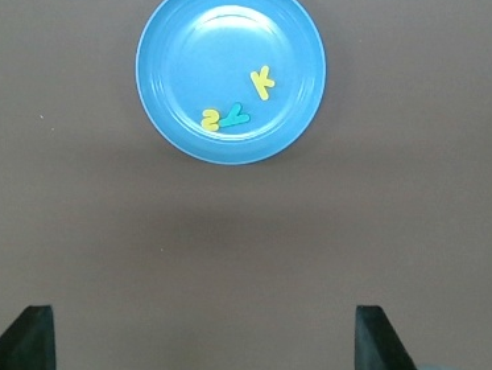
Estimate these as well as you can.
> Say the depth of the blue plate at (230, 61). Use cm. Digits only.
54.8
> Give the two-axis move, ignoring depth, that centers the gripper on the blue plate at (230, 61). Use cm. Digits only. Positive means right and up.
[0.0, 9.4]
